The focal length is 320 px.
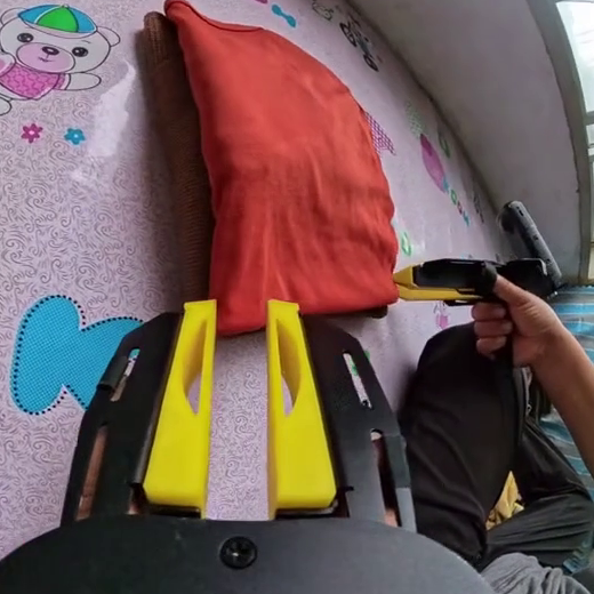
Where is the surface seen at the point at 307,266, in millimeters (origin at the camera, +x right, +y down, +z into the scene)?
(9, -24, 255)

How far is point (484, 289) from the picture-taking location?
308 mm

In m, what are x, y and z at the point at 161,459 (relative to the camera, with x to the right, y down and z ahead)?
(-0.029, 0.037, 0.062)

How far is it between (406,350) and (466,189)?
744 mm

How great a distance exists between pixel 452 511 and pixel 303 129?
41.4cm

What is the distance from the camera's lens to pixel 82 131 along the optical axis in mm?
181

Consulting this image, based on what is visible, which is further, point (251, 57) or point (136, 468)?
point (251, 57)

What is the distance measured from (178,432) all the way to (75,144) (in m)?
0.22

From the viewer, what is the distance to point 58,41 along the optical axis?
0.17 meters

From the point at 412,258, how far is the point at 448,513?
38.1 centimetres

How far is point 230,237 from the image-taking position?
0.612 ft

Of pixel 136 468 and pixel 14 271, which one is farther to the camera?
pixel 14 271

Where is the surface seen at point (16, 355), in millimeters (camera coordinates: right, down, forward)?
(-161, 34, 138)

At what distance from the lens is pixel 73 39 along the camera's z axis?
0.18 m

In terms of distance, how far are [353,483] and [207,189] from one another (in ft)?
0.65

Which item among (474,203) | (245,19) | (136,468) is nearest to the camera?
(136,468)

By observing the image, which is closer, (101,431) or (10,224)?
(101,431)

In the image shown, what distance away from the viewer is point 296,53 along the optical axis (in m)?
0.31

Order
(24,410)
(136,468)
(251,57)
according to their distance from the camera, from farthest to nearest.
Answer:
(251,57)
(24,410)
(136,468)

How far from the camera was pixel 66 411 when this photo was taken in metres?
0.15

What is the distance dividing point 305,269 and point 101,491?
0.712ft

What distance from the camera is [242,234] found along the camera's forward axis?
0.19 meters

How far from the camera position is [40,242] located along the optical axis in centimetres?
15.5
